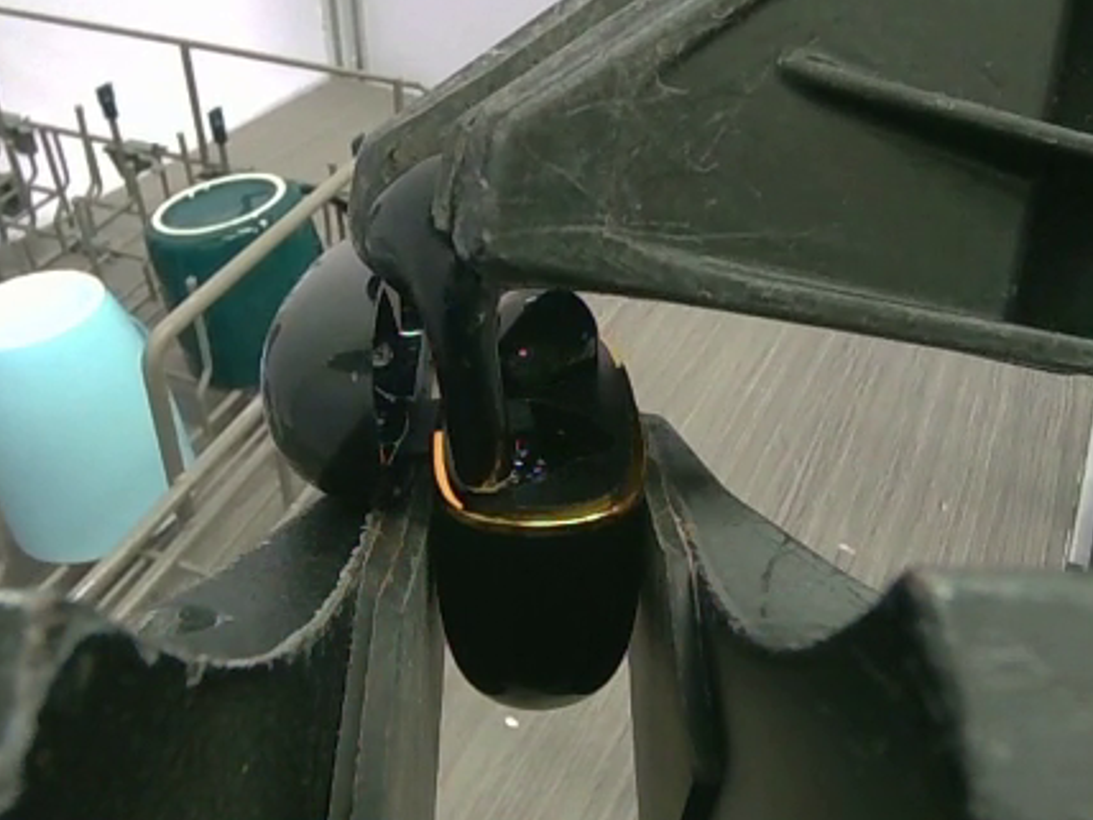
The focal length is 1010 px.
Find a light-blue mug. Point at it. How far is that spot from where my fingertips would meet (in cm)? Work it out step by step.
Where the fingertips would meet: at (536, 435), depth ≈ 14.9 cm
Light-blue mug: at (42, 346), depth ≈ 37.5 cm
Forward = object depth − fingertip depth = 37.5 − 14.9 = 22.6 cm
Right of the fingertips ≈ -19.1 cm
Down from the fingertips ≈ -0.5 cm
Total distance = √(forward² + right² + down²) = √(22.6² + (-19.1)² + (-0.5)²) = 29.6 cm
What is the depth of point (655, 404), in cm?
57.1
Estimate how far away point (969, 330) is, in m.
0.103
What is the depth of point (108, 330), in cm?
39.4
